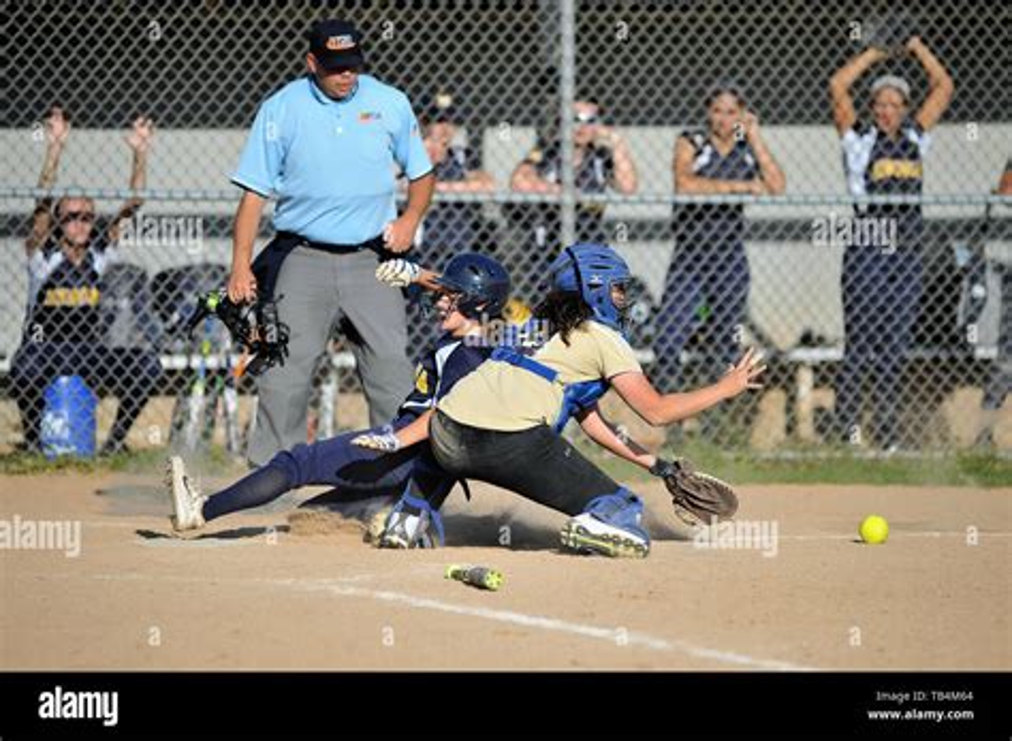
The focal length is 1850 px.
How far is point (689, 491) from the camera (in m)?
7.43
